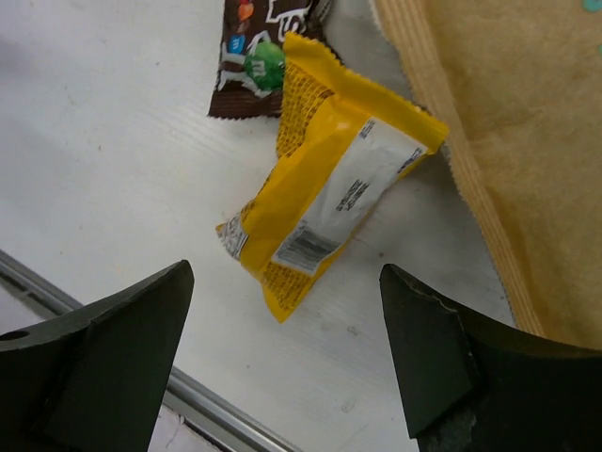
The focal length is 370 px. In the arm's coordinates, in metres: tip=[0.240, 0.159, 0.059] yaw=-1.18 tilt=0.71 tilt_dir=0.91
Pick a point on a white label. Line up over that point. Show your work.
White label: pixel (324, 193)
Spot straight below the gripper: (299, 261)
Error right in the image ~ 0.016 m
Error up in the image ~ 0.034 m
Image right, in the arm's axes = (cos(yaw), sin(yaw)) = (cos(-1.18), sin(-1.18)) = (0.381, -0.925)
Image up, in the arm's axes = (-sin(yaw), cos(yaw)) = (0.925, 0.381)
Move = error right * image right + error up * image up = 0.016 * (0.381, -0.925) + 0.034 * (0.925, 0.381) = (0.038, -0.002) m
Target = tip + move = (0.240, 0.159) + (0.038, -0.002) = (0.278, 0.157) m
Length of the move = sqrt(0.038**2 + (-0.002)**2) = 0.038 m
Lined up before moving (within 0.02 m)? 0.038 >= 0.02, so no
